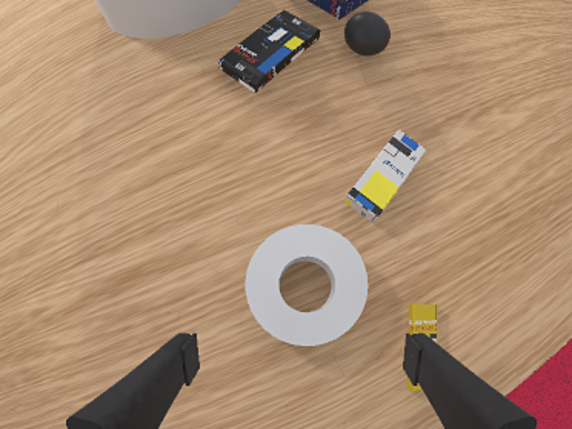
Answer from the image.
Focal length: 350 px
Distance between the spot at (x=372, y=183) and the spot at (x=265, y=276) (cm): 8.8
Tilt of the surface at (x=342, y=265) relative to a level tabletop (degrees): 1
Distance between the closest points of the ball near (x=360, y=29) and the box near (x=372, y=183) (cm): 6.9
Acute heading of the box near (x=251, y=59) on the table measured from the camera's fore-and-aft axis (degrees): 38
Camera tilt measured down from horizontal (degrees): 74
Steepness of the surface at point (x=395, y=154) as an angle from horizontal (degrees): 0
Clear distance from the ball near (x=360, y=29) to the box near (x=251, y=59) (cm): 1.9
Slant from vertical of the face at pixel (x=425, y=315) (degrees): 90
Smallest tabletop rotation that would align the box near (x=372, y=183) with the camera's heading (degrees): 38
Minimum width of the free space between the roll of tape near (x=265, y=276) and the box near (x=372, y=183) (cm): 2.4
